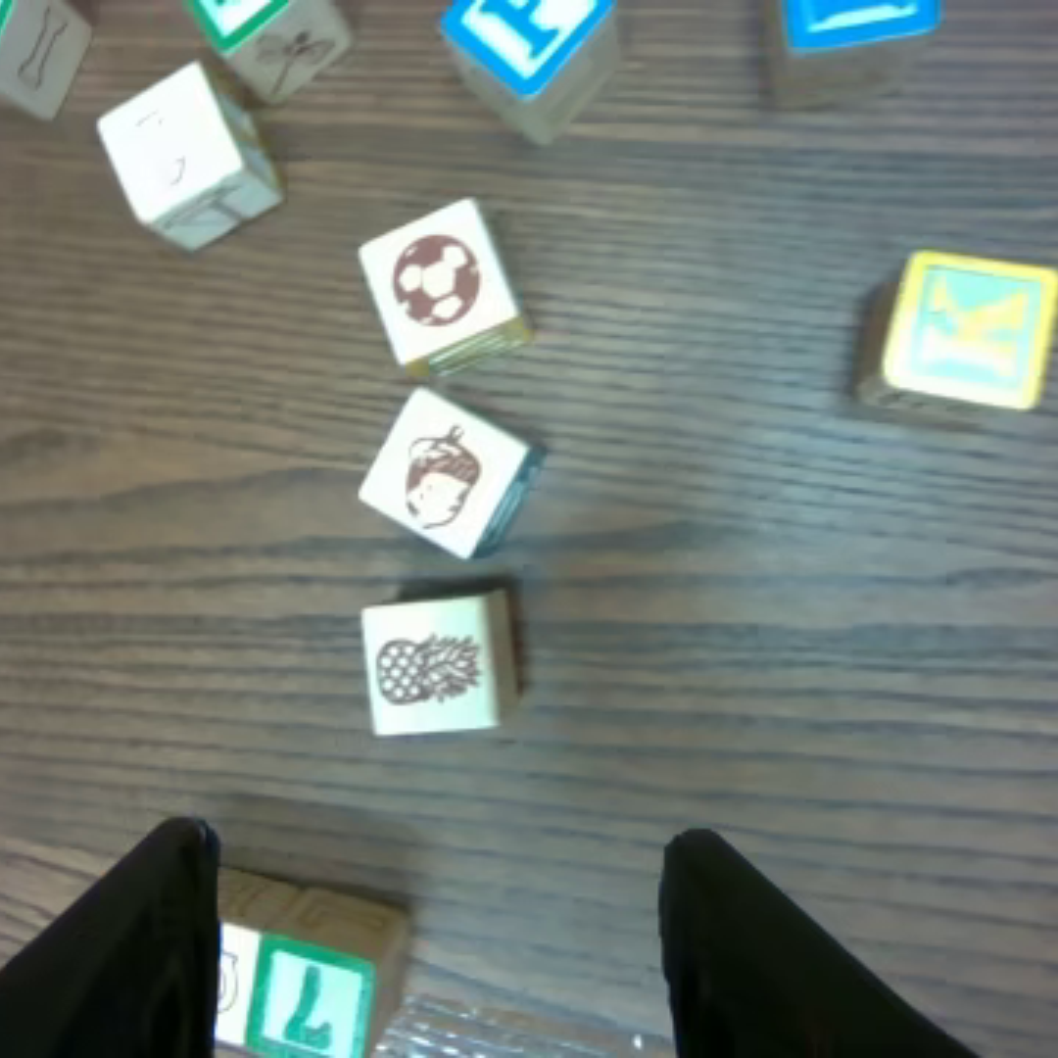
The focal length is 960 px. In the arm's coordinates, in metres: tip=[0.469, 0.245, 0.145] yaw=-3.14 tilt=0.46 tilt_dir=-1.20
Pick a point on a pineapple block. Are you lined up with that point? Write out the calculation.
Pineapple block: at (436, 662)
Where the gripper would land: (575, 660)
Error right in the image: about -0.030 m
Error up in the image: about 0.003 m
Image right, in the arm's axes = (cos(yaw), sin(yaw)) = (cos(-3.14), sin(-3.14)) = (-1.000, -0.002)
Image up, in the arm's axes = (-sin(yaw), cos(yaw)) = (0.002, -1.000)
Move = error right * image right + error up * image up = -0.030 * (-1.000, -0.002) + 0.003 * (0.002, -1.000) = (0.030, -0.003) m
Goal = tip + move = (0.469, 0.245) + (0.030, -0.003) = (0.499, 0.242) m
Length of the move = sqrt(0.030^2 + (-0.003)^2) = 0.030 m
Lined up (within 0.02 m)? 0.030 >= 0.02, so no
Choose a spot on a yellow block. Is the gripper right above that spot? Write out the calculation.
Yellow block: at (974, 324)
Where the gripper would land: (575, 660)
Error right in the image: about 0.084 m
Error up in the image: about 0.077 m
Image right, in the arm's axes = (cos(yaw), sin(yaw)) = (cos(-3.14), sin(-3.14)) = (-1.000, -0.002)
Image up, in the arm's axes = (-sin(yaw), cos(yaw)) = (0.002, -1.000)
Move = error right * image right + error up * image up = 0.084 * (-1.000, -0.002) + 0.077 * (0.002, -1.000) = (-0.084, -0.077) m
Goal = tip + move = (0.469, 0.245) + (-0.084, -0.077) = (0.385, 0.168) m
Length of the move = sqrt((-0.084)^2 + (-0.077)^2) = 0.114 m
Lined up (within 0.02 m)? 0.114 >= 0.02, so no
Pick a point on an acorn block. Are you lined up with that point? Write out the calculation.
Acorn block: at (451, 474)
Where the gripper would land: (575, 660)
Error right in the image: about -0.027 m
Error up in the image: about 0.046 m
Image right, in the arm's axes = (cos(yaw), sin(yaw)) = (cos(-3.14), sin(-3.14)) = (-1.000, -0.002)
Image up, in the arm's axes = (-sin(yaw), cos(yaw)) = (0.002, -1.000)
Move = error right * image right + error up * image up = -0.027 * (-1.000, -0.002) + 0.046 * (0.002, -1.000) = (0.027, -0.046) m
Goal = tip + move = (0.469, 0.245) + (0.027, -0.046) = (0.496, 0.199) m
Length of the move = sqrt(0.027^2 + (-0.046)^2) = 0.053 m
Lined up (within 0.02 m)? 0.053 >= 0.02, so no
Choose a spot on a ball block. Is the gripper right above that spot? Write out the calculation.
Ball block: at (430, 286)
Where the gripper would land: (575, 660)
Error right in the image: about -0.032 m
Error up in the image: about 0.090 m
Image right, in the arm's axes = (cos(yaw), sin(yaw)) = (cos(-3.14), sin(-3.14)) = (-1.000, -0.002)
Image up, in the arm's axes = (-sin(yaw), cos(yaw)) = (0.002, -1.000)
Move = error right * image right + error up * image up = -0.032 * (-1.000, -0.002) + 0.090 * (0.002, -1.000) = (0.032, -0.090) m
Goal = tip + move = (0.469, 0.245) + (0.032, -0.090) = (0.501, 0.155) m
Length of the move = sqrt(0.032^2 + (-0.090)^2) = 0.096 m
Lined up (within 0.02 m)? 0.096 >= 0.02, so no
